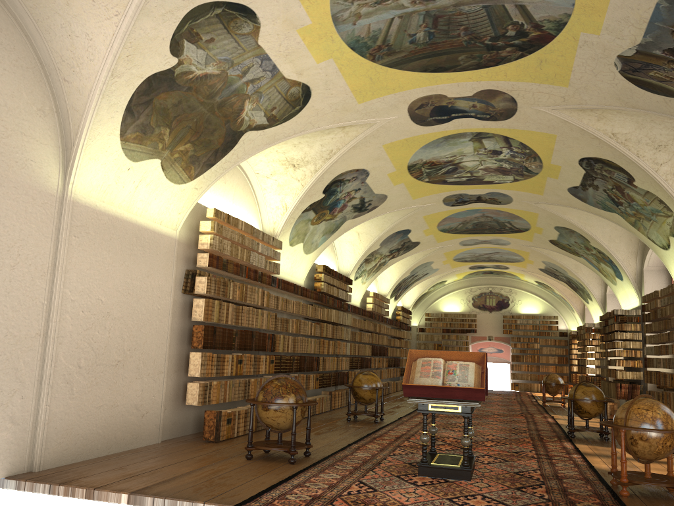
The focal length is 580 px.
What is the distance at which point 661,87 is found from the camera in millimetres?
10043

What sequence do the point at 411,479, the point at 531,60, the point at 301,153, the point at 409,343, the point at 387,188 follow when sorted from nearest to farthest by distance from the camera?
the point at 411,479 → the point at 531,60 → the point at 301,153 → the point at 387,188 → the point at 409,343

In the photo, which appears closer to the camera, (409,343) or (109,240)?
(109,240)

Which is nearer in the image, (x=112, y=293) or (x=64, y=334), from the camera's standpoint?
(x=64, y=334)

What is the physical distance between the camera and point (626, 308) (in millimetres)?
23061

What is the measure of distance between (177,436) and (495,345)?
30.6m

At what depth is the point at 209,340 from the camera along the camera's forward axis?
39.5 ft

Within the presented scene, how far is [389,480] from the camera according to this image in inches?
341

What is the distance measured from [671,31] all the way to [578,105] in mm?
3454

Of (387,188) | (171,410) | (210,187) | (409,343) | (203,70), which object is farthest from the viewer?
(409,343)

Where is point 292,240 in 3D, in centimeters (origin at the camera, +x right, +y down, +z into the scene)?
(-131, -70, 1725)

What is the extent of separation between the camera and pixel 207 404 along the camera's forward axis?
12013mm

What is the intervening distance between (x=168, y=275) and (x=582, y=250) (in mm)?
17630

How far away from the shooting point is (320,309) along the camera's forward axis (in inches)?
761

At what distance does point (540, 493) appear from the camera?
8257 mm

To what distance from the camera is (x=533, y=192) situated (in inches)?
745

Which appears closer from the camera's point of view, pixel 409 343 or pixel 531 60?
pixel 531 60

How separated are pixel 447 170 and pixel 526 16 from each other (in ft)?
26.9

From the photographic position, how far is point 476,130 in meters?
14.5

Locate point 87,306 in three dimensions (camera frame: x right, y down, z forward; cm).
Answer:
(-401, 66, 936)

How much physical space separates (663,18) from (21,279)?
986 centimetres

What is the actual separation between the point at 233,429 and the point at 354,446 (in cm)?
254

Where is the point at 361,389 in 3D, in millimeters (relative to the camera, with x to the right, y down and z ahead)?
(671, 3490, 16305)
